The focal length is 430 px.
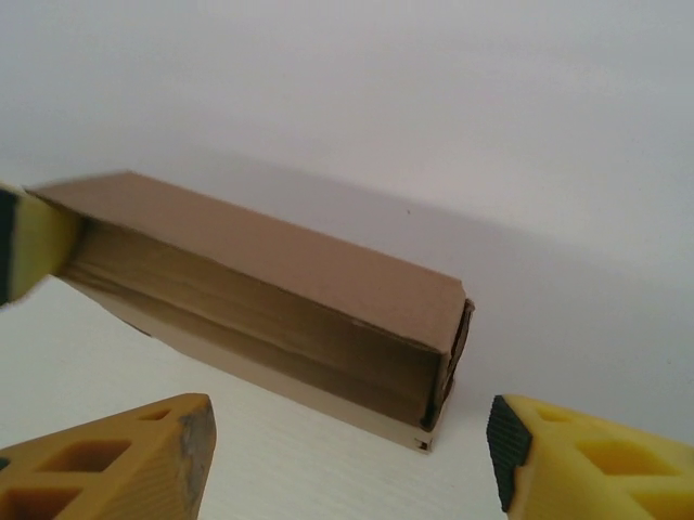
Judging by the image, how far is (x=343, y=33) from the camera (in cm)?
33.9

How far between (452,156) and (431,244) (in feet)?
0.210

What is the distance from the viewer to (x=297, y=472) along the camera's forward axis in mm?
206

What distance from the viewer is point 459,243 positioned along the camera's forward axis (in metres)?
0.243

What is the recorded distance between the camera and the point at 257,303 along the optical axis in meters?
0.142

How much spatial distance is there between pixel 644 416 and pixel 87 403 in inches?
11.40

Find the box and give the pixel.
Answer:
[271,271]

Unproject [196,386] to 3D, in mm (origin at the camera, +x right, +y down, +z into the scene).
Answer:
(-85, 70, 234)

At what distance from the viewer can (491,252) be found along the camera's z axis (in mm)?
237

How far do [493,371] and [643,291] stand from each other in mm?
87

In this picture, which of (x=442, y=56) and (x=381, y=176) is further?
(x=442, y=56)

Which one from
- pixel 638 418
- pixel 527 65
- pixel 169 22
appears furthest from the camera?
pixel 169 22

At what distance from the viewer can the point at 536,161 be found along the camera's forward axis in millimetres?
257

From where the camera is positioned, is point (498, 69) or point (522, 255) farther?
point (498, 69)

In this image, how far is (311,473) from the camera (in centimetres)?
20.5

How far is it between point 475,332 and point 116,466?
187mm

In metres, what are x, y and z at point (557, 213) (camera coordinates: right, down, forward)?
(0.119, -0.026, 0.240)

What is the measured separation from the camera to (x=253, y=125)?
31.2 centimetres
